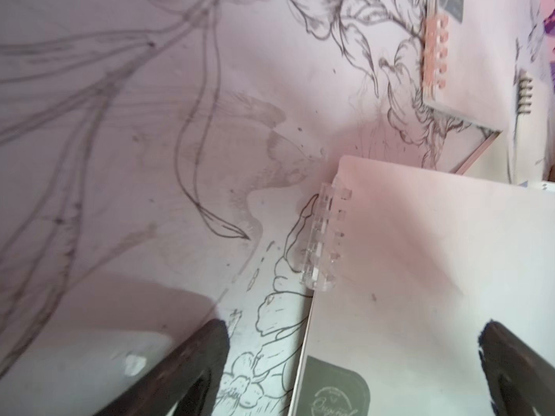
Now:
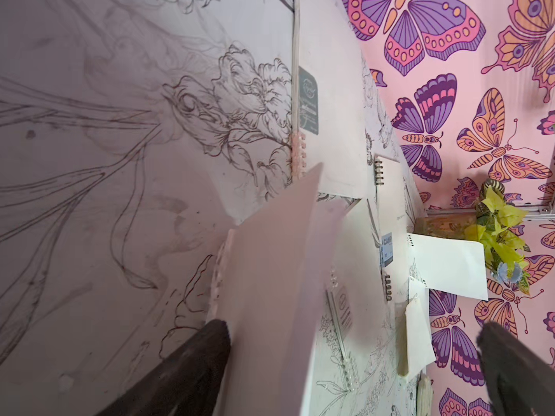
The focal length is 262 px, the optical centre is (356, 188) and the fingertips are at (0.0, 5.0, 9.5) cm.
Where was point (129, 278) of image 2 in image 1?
[208, 222]
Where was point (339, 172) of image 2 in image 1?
[480, 88]
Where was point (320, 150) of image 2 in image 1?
[461, 50]
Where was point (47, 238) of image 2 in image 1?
[72, 149]
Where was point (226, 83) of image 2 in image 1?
out of view
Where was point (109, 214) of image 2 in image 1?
[168, 117]
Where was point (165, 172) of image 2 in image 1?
[251, 56]
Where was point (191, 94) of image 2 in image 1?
out of view
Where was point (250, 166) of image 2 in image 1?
[369, 64]
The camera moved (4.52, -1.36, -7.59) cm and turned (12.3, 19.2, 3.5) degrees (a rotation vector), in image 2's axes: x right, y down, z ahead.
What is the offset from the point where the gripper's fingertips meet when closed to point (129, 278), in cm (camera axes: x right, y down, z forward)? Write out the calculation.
Match in image 1: (208, 222)
Lens distortion: small
Corrected for the turn = (208, 222) rotated by (-12.3, -19.2, -3.5) degrees = (45, 321)
Shift in x = 45 - 129 = -84 px
Pixels from centre = 45 - 356 = -311 px
Depth = (focal length * move right - pixels from centre * move ahead) / shift = (262 * 4.52 - (-311) * (-7.59)) / (-84) = (1184.24 - 2360.49) / (-84) = -1176.25 / (-84) = 14.0 cm
Right of the camera ~ -12.1 cm
Down from the camera ~ 4.6 cm
Offset = (right, down, depth) - fingertips = (-12.1, 4.6, 14.0) - (0.0, 5.0, 9.5) = (-12.1, -0.4, 4.5) cm
Is that point where the fingertips would close? no
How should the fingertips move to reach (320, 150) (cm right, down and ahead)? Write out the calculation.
Match in image 1: (461, 50)
Lens distortion: small
Corrected for the turn = (461, 50) rotated by (-12.3, -19.2, -3.5) degrees = (358, 119)
Shift in x = 358 - 320 = 38 px
Pixels from centre = 358 - 356 = 2 px
Depth = (focal length * move right - pixels from centre * move ahead) / shift = (262 * 4.52 - 2 * (-7.59)) / 38 = (1184.24 - (-15.18)) / 38 = 1199.42 / 38 = 31.6 cm
Right of the camera ~ -4.4 cm
Down from the camera ~ -4.2 cm
Offset = (right, down, depth) - fingertips = (-4.4, -4.2, 31.6) - (0.0, 5.0, 9.5) = (-4.4, -9.2, 22.1) cm
Is that point where the fingertips would close? no
